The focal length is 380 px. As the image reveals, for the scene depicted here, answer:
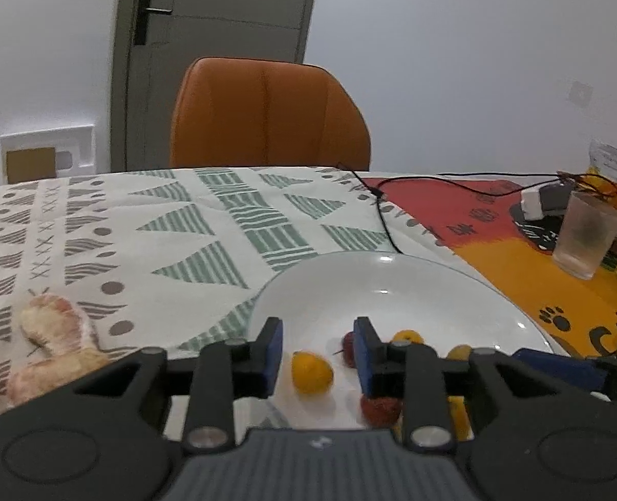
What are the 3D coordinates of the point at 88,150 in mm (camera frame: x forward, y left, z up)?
(1389, 943, 415)

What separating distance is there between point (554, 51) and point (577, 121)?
17.4 cm

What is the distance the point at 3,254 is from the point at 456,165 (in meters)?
1.038

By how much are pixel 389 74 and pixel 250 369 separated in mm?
1278

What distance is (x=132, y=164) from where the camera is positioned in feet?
5.047

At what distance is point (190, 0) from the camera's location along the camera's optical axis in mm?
1290

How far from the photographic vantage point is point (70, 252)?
290 millimetres

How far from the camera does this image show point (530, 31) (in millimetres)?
684

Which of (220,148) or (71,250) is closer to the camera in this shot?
(71,250)

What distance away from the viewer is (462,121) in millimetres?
948

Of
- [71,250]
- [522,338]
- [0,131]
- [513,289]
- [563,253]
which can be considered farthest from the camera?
[0,131]

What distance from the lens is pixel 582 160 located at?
65.1 cm

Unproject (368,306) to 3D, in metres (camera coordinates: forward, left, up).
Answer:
(0.280, -0.044, -0.042)

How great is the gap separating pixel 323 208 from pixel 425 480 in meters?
0.415

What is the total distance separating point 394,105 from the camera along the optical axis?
118.4cm

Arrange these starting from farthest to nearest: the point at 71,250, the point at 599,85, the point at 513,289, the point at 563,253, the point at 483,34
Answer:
the point at 483,34
the point at 599,85
the point at 563,253
the point at 513,289
the point at 71,250

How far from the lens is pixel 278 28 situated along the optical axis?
1.522m

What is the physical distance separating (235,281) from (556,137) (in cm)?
78.6

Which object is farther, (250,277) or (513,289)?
(513,289)

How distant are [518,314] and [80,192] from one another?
0.473 meters

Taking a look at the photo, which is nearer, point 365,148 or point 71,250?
point 71,250

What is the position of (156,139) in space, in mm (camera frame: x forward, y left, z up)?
(1540, 676, 482)

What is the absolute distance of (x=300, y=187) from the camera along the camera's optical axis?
49.7 cm
